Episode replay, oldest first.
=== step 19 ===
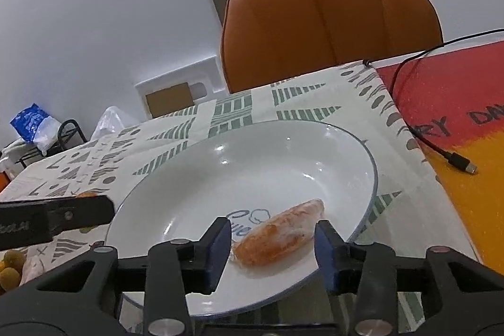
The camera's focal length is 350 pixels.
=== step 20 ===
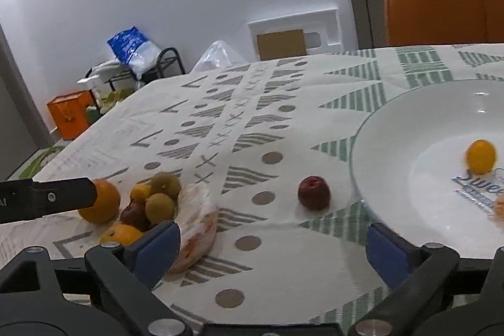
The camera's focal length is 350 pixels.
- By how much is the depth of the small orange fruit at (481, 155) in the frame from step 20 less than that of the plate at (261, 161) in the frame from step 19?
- 3.8 inches
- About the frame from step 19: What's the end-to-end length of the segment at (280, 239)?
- 2.7 inches
